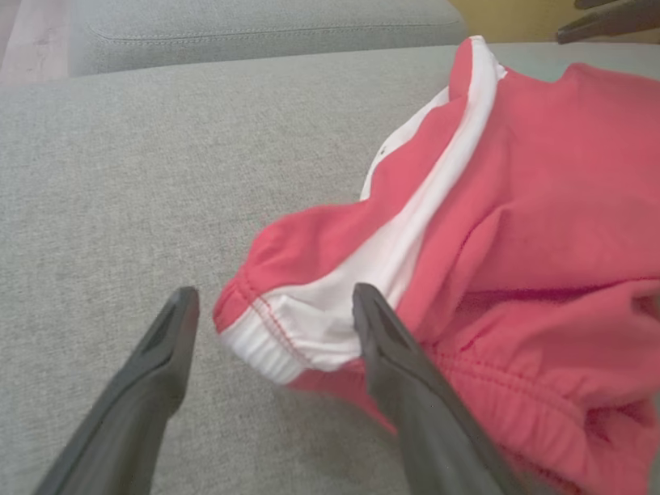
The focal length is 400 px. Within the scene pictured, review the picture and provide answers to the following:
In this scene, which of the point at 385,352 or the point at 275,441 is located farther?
the point at 275,441

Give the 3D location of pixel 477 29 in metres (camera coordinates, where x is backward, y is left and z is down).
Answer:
(-0.653, -0.226, -0.338)

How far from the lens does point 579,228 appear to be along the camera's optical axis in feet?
0.447

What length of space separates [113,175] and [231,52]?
331 mm

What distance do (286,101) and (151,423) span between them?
234 mm

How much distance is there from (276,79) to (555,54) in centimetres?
28.3

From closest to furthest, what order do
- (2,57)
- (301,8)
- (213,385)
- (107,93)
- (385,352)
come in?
(385,352), (213,385), (107,93), (301,8), (2,57)

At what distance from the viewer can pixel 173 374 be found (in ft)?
0.247

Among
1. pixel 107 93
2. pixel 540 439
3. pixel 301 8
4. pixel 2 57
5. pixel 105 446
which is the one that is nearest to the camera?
pixel 105 446

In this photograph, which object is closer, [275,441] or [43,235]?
[275,441]

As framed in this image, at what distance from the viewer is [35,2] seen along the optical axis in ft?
4.331

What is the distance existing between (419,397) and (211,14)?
506mm

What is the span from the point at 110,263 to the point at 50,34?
1446 millimetres

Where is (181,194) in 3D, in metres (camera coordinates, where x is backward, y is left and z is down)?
(-0.185, 0.072, -0.026)

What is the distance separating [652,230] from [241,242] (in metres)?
0.147

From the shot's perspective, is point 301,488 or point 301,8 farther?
point 301,8

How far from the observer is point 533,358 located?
0.113 m

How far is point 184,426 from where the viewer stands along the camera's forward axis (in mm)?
117

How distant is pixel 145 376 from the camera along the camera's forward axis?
7.0cm

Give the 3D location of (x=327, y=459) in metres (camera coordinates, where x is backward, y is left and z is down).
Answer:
(-0.121, 0.001, 0.066)

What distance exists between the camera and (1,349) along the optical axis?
121mm

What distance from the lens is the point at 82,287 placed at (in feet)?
0.467

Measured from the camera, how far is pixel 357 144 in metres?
0.233
